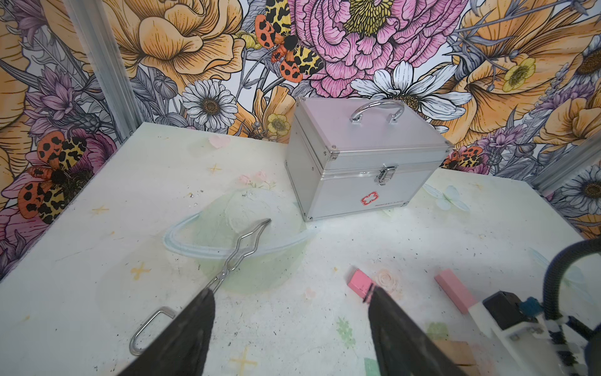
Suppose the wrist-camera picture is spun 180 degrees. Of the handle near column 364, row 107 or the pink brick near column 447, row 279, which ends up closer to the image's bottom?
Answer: the handle
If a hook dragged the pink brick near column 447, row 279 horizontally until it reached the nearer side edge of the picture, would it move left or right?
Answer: right
